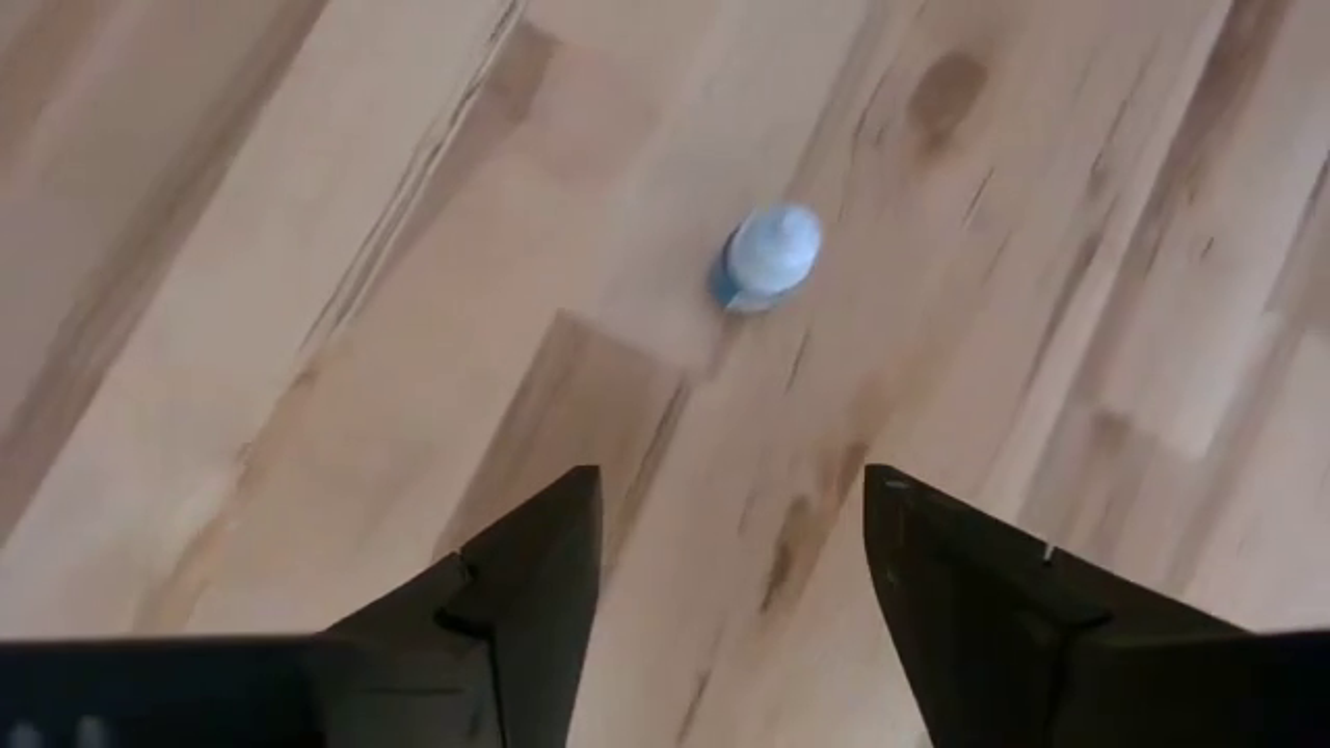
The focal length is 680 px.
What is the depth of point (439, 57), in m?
0.179
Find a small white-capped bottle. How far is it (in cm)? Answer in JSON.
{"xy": [769, 256], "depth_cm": 14.5}
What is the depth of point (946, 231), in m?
0.187
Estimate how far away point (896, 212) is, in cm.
18.7
